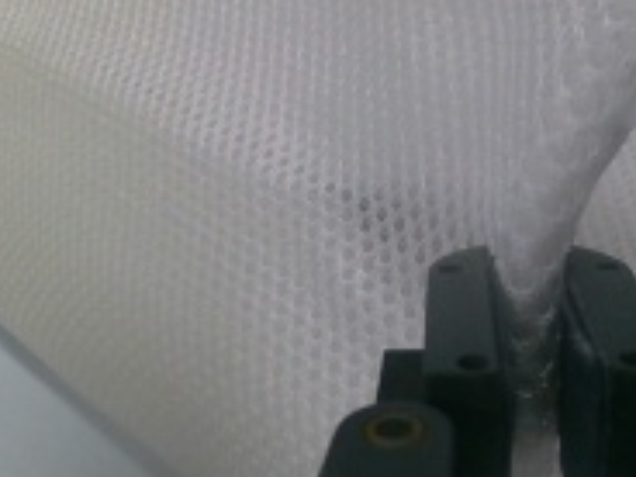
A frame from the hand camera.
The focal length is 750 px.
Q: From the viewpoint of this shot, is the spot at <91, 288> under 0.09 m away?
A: No.
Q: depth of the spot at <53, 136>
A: Maybe 225 mm.
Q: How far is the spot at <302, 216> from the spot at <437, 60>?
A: Best guess: 57 mm.
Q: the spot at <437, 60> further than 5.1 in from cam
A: Yes.
